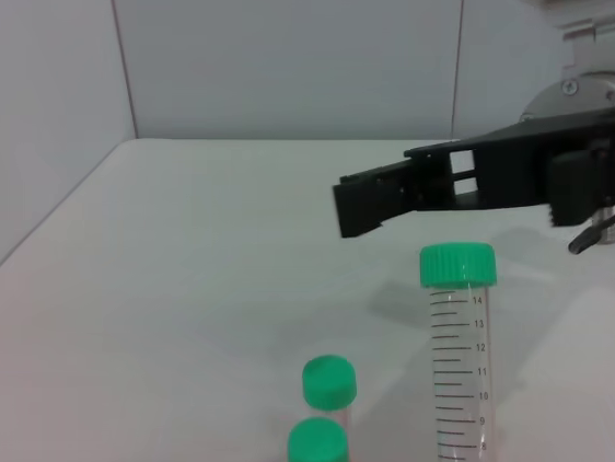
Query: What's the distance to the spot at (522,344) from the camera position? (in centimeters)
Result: about 44.9 cm
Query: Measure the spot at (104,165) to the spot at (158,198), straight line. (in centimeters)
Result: about 10.9 cm
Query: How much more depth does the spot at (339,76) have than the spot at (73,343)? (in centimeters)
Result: about 28.9 cm
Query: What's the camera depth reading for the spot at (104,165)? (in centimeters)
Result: about 72.8 cm
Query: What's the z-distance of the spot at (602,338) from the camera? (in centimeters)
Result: about 45.2 cm
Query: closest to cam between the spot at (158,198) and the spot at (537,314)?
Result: the spot at (537,314)
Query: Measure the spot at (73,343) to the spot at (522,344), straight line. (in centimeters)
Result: about 30.4 cm
